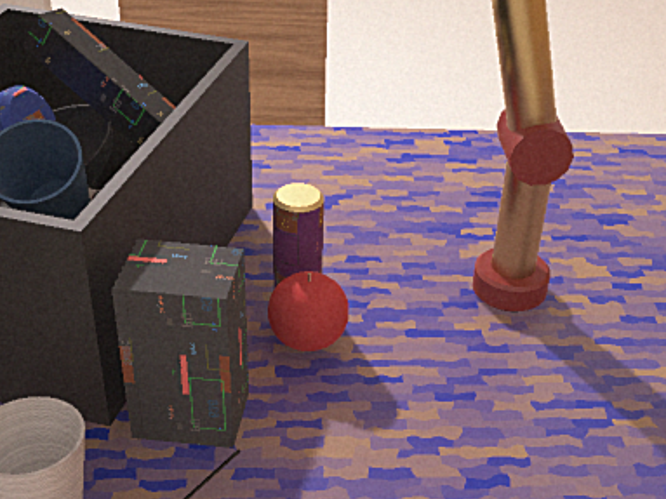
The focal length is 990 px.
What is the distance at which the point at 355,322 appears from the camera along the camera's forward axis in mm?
1068

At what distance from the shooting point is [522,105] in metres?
0.96

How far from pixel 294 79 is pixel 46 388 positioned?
1391 millimetres

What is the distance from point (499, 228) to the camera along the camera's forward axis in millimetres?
1063

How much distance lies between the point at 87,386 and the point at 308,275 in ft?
0.78

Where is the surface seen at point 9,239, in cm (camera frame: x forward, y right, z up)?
(83.3, -26.6, 0.8)

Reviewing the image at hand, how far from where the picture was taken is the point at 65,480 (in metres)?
0.79

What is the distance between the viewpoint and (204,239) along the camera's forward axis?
1.10 metres

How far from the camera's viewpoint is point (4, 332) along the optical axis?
2.952 feet

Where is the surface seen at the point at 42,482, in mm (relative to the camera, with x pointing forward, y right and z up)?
(770, -223, -179)

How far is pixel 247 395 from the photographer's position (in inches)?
38.08

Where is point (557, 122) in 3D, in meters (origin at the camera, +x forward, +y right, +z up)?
(0.987, 0.225, 0.127)

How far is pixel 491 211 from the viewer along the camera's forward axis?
1258mm

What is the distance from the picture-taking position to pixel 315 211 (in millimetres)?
1013
